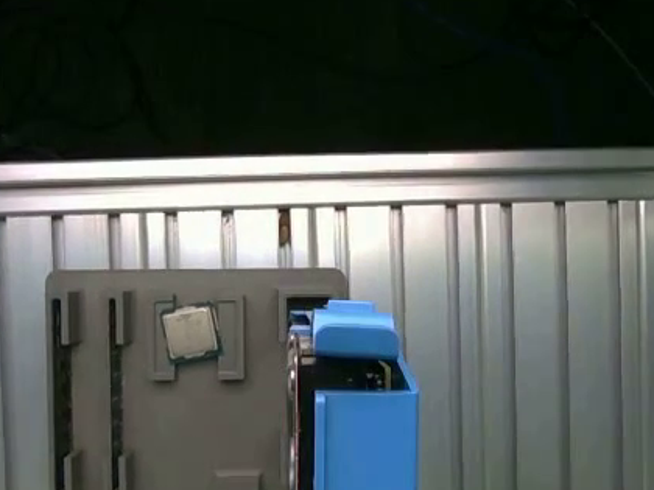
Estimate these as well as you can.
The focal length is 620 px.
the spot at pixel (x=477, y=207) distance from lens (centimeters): 45
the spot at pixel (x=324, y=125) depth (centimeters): 130
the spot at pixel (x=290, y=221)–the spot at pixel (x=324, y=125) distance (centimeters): 89
